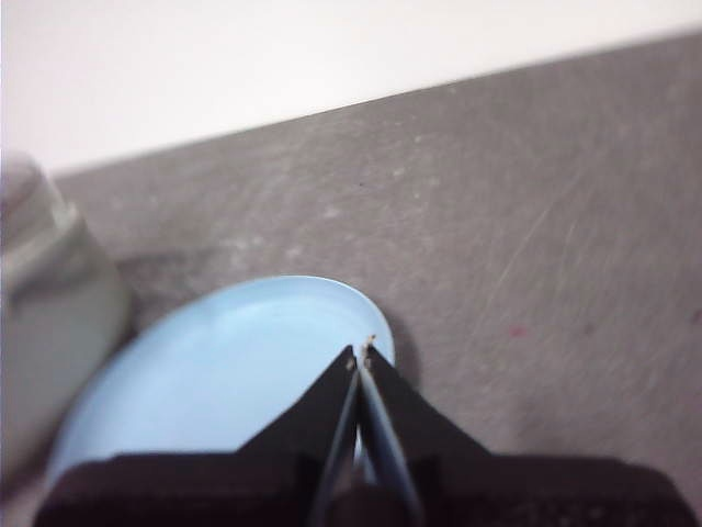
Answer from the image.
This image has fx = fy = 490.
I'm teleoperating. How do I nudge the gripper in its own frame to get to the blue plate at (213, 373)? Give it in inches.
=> 3.8 to the left, 4.6 down and 6.5 forward
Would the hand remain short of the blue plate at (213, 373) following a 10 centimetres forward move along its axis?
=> Yes.
